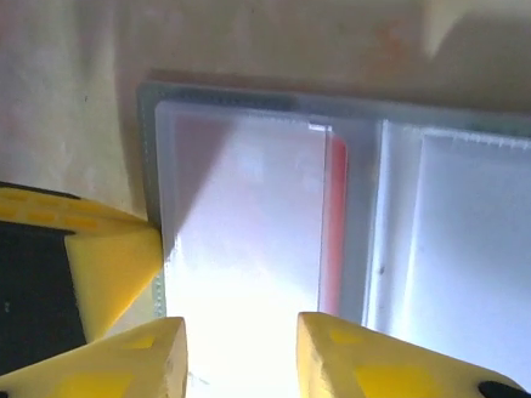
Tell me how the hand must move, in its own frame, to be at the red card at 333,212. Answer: Move the gripper 24 millimeters right, 8 millimeters up and 33 millimeters forward.
